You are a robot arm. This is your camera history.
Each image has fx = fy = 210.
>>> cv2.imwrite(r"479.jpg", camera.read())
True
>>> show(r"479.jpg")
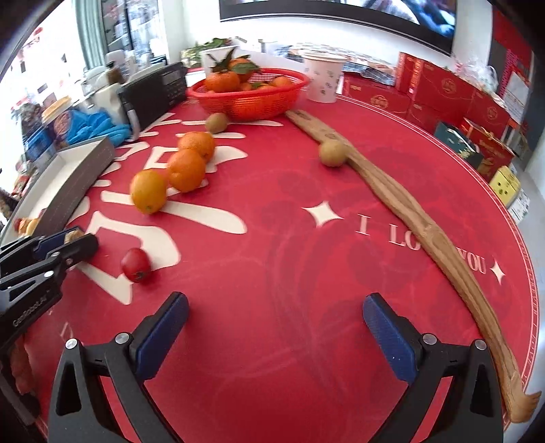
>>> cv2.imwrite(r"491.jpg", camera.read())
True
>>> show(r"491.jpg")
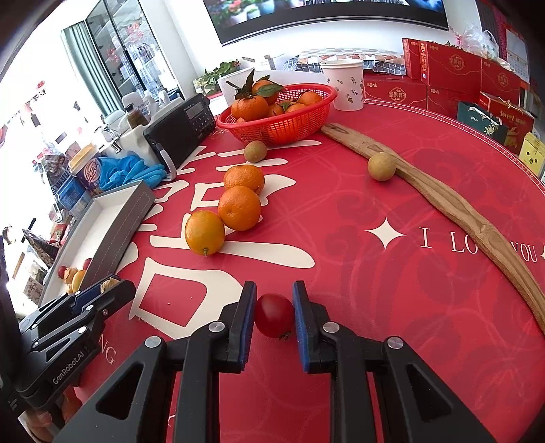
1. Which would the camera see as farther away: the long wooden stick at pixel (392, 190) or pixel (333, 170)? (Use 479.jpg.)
pixel (333, 170)
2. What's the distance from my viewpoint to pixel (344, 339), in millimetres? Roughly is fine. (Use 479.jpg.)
102 millimeters
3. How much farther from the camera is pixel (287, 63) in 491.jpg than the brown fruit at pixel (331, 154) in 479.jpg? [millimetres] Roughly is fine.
999 millimeters
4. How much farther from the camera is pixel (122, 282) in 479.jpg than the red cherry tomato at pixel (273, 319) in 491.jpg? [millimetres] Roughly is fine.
21 millimeters
